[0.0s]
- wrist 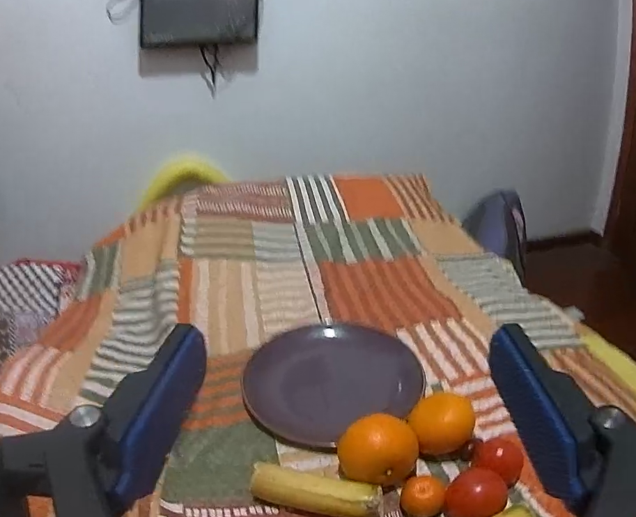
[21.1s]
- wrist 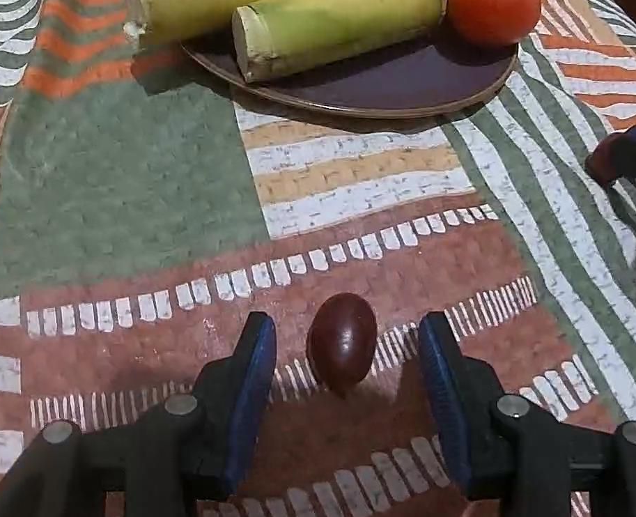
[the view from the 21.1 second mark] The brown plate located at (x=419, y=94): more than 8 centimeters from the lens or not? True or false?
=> true
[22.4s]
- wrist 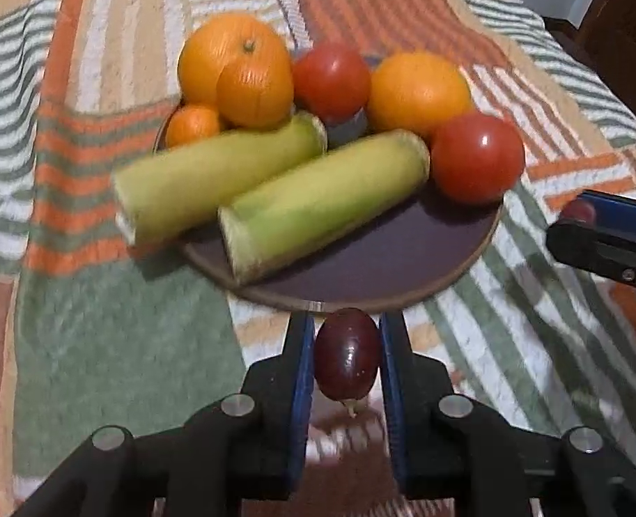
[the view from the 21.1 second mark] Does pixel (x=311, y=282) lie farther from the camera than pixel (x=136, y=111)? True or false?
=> false
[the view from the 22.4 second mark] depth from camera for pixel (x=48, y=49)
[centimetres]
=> 23.4 centimeters
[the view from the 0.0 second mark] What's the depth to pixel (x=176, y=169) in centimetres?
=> 141.7 centimeters
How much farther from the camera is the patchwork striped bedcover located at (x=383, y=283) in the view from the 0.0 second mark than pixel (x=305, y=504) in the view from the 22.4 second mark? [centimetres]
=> 50.6 centimeters
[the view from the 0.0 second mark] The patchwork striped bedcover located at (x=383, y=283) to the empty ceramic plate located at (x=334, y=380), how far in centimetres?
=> 22.4 centimeters
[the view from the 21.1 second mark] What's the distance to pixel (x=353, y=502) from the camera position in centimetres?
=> 10.2 centimeters
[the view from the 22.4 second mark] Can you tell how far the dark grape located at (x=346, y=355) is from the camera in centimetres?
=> 11.7 centimeters
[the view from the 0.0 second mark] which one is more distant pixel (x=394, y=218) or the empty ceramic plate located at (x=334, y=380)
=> pixel (x=394, y=218)
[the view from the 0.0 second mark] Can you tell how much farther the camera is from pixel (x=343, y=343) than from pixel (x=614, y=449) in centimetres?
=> 44.8 centimeters
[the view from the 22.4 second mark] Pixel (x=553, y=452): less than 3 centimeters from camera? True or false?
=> false
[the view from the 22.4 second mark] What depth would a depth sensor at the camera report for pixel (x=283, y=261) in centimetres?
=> 17.7 centimeters
